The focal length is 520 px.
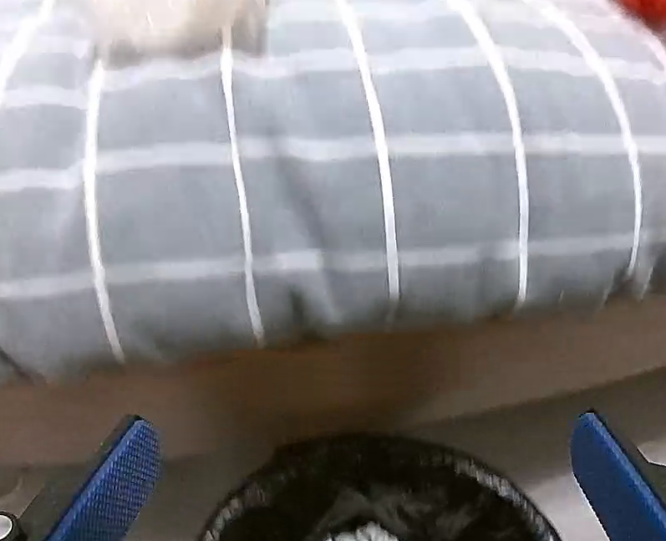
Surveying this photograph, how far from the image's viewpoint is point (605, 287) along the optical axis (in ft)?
0.617

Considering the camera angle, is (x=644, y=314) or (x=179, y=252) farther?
(x=644, y=314)

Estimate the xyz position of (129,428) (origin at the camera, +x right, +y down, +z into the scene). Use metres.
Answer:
(-0.043, 0.033, 0.100)

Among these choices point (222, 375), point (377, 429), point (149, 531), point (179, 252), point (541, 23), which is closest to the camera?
point (179, 252)

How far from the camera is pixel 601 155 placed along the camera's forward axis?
173mm

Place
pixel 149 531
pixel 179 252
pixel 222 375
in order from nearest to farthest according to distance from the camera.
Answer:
1. pixel 179 252
2. pixel 222 375
3. pixel 149 531

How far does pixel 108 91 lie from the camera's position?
0.167 metres

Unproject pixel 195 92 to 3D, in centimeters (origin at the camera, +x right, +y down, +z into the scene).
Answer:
(-4.8, -6.2, 16.7)

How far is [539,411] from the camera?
2.073ft

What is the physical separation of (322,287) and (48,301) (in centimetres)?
9.3

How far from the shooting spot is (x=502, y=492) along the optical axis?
1.128 ft

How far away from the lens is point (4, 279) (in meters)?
0.149

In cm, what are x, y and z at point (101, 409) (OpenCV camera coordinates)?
(-12.7, 7.5, 25.4)

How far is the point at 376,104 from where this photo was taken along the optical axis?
16.9 cm

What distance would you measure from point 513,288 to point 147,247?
0.128m

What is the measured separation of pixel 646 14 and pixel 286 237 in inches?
8.89

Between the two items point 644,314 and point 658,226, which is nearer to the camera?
point 658,226

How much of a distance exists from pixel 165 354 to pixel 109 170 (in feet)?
0.216

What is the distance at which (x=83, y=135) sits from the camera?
15.9cm

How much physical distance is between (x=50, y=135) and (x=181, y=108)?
4.9 cm

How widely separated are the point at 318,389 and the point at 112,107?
7.07 inches

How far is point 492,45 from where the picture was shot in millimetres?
184
